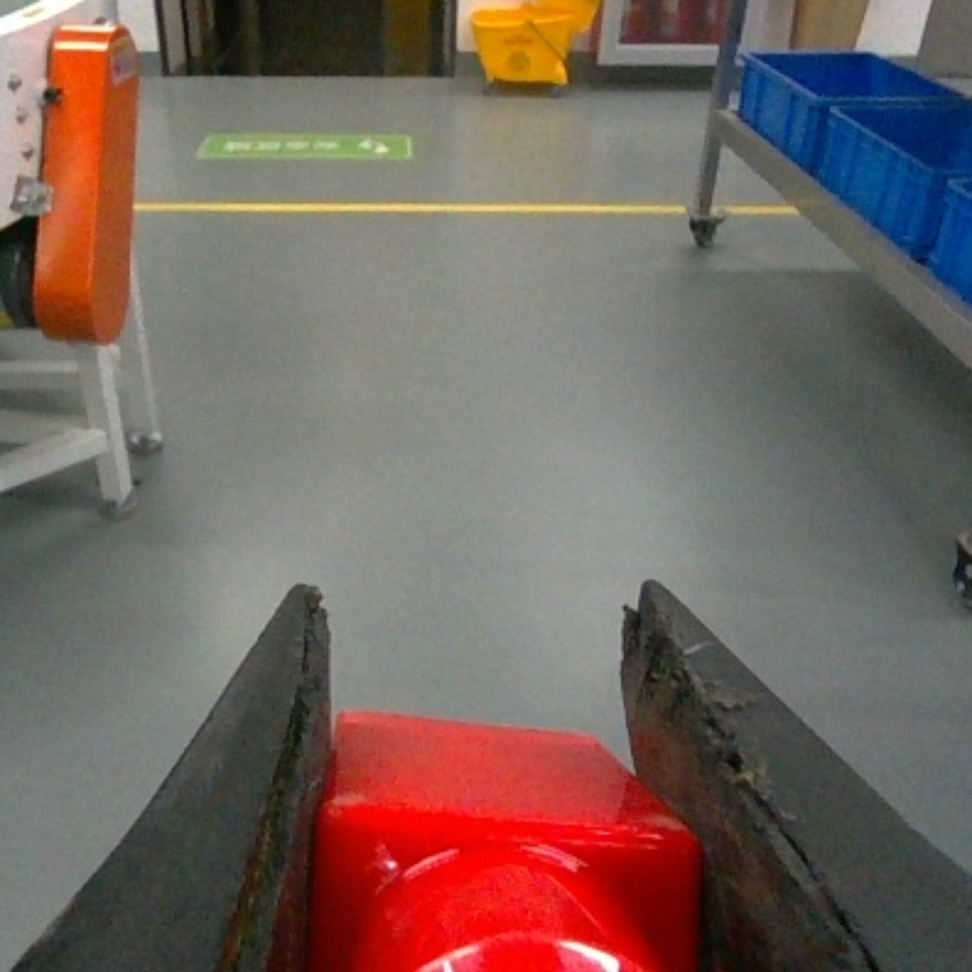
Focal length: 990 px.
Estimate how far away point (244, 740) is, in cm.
7.2
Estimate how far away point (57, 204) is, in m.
1.34
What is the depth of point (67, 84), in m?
1.33
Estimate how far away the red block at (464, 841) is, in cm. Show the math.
Real span ≈ 3.0 cm
Edge pixels: (317, 841), (695, 841)
Span in pixels = 695 − 317 = 378 px
Depth = focal length × real span ÷ span in pixels = 990 × 3.0 ÷ 378 = 7.9 cm
